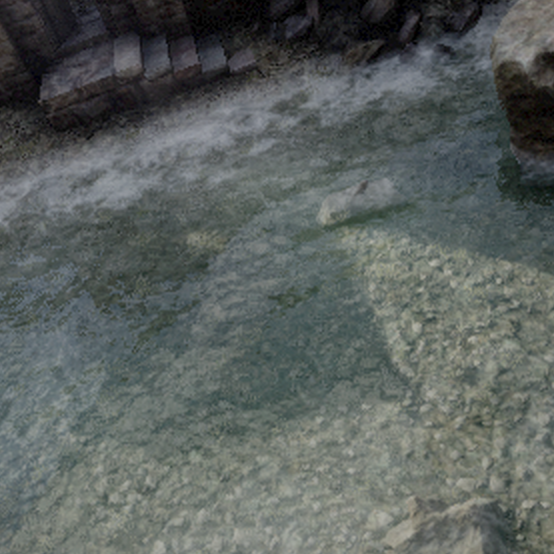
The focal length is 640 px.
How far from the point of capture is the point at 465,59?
54.7ft

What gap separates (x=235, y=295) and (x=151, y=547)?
17.2ft

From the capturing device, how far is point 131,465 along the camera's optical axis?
10.8 metres

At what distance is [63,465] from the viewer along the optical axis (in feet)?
36.3

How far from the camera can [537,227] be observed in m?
12.6

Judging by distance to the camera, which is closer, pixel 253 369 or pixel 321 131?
pixel 253 369

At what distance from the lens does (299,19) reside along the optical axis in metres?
18.2

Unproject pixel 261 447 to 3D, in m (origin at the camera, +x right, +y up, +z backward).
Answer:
(-0.30, -2.83, -10.49)

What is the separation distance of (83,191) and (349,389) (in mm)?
9376

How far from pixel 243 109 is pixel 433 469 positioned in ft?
36.0

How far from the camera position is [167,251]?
568 inches

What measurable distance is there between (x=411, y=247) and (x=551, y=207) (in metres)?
2.73

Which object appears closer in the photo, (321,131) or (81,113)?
(321,131)

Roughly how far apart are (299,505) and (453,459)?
2383 mm

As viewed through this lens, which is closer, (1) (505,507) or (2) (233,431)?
(1) (505,507)

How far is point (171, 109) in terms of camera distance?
17.6m

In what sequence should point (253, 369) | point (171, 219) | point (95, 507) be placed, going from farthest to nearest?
1. point (171, 219)
2. point (253, 369)
3. point (95, 507)

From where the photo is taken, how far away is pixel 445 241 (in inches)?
508

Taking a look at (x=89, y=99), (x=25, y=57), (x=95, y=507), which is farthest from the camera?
(x=25, y=57)

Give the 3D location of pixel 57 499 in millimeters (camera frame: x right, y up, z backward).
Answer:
(-3812, -3838, -10607)

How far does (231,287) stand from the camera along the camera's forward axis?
13.3 meters

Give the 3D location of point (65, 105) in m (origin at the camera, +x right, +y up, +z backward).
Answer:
(-5.94, 4.74, -17.49)

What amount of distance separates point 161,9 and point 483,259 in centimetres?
1176
